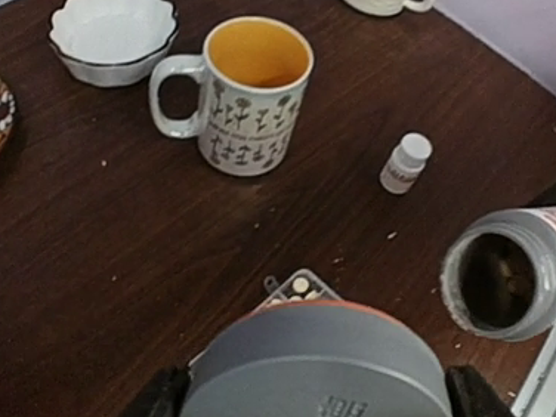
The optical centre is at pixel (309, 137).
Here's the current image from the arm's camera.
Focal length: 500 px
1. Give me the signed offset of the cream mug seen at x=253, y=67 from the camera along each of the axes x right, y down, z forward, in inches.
(-2.0, -2.5, 17.3)
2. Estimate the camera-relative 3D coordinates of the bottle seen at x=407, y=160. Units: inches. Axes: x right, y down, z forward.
(3.5, 0.8, 17.6)
